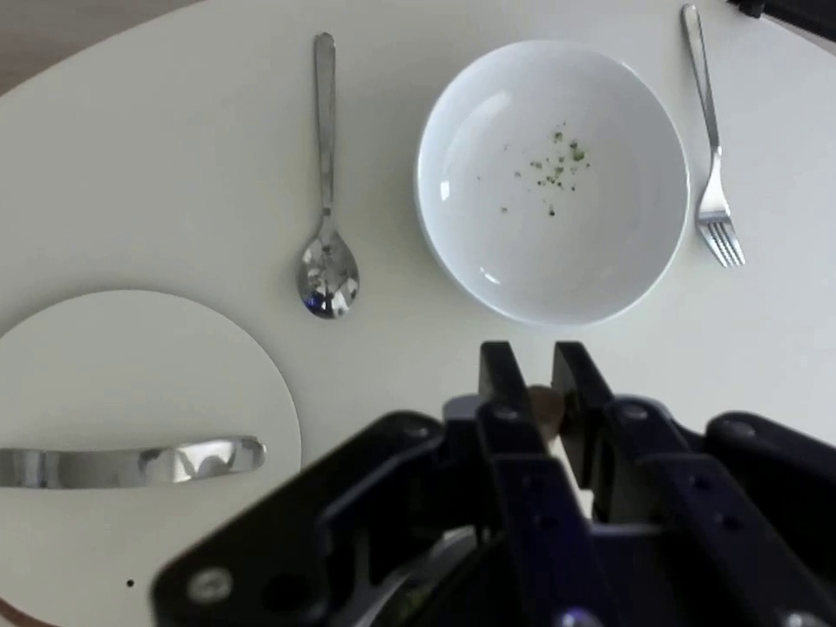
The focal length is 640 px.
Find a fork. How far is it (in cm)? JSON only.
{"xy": [714, 200], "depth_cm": 47.1}
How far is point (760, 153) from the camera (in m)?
0.48
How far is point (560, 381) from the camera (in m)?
0.16
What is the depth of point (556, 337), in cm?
45.4
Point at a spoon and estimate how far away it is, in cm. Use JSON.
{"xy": [327, 275], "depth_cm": 40.0}
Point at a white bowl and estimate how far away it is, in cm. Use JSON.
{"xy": [463, 236], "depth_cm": 42.7}
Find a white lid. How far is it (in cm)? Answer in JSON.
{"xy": [114, 374], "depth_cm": 38.9}
